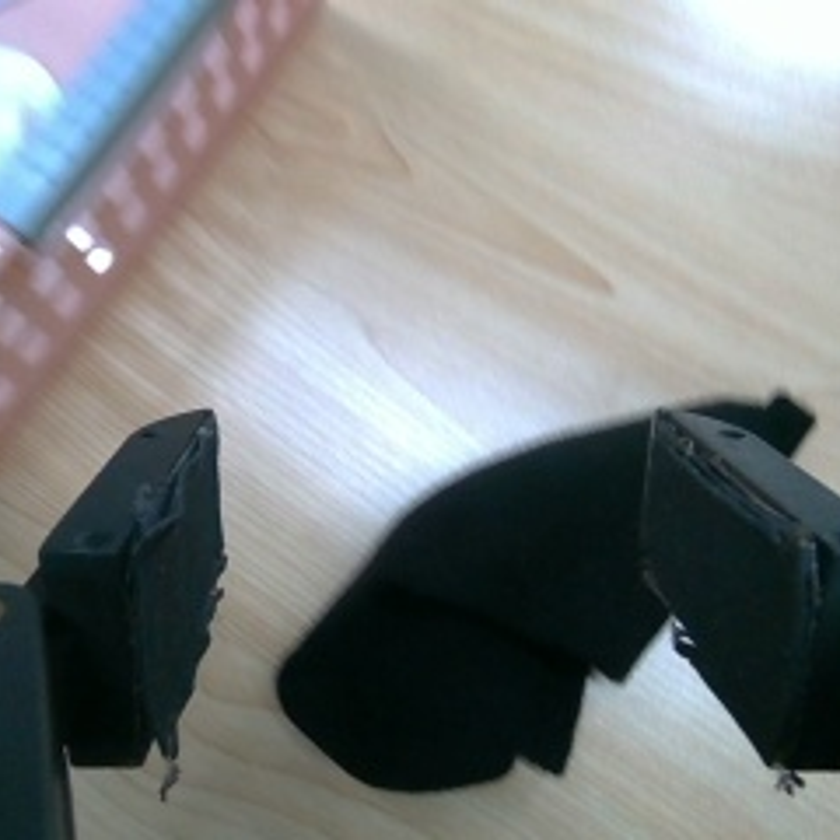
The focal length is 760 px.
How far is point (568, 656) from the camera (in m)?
0.206
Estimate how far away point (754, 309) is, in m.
0.229
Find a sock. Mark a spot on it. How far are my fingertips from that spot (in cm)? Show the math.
Where the fingertips would meet: pixel (426, 463), depth ~ 11.2 cm
Sock: pixel (463, 645), depth ~ 20.6 cm
Ahead = object depth - fingertip depth = 20.6 - 11.2 = 9.4 cm
Right of the fingertips ~ 1.8 cm
Down from the fingertips ~ 5.5 cm
Straight-line distance = sqrt(ahead**2 + right**2 + down**2) = sqrt(9.4**2 + 1.8**2 + 5.5**2) = 11.0 cm
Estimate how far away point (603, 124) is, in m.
0.241
